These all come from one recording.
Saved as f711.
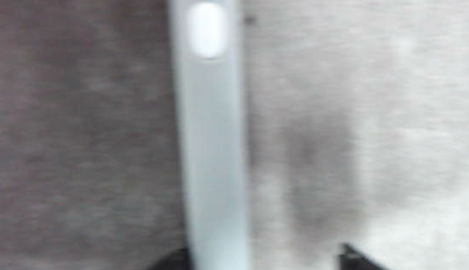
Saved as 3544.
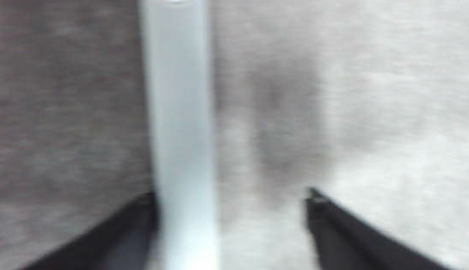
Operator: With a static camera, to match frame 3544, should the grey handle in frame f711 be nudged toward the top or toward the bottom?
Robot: Toward the top.
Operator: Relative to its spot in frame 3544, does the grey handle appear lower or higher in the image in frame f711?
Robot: Lower.
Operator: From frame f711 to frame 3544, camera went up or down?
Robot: Down.
